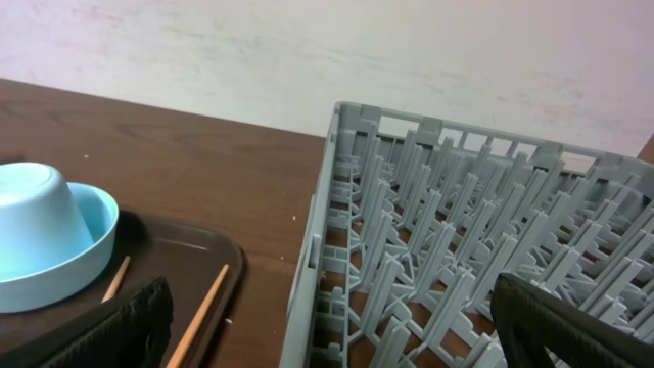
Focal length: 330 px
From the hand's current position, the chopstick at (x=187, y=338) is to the left.
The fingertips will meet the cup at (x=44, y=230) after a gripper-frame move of 20.0 cm left, 5.7 cm down and 12.5 cm forward.
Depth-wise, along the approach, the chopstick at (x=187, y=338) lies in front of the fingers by 10.0 cm.
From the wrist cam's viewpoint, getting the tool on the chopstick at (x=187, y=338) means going down.
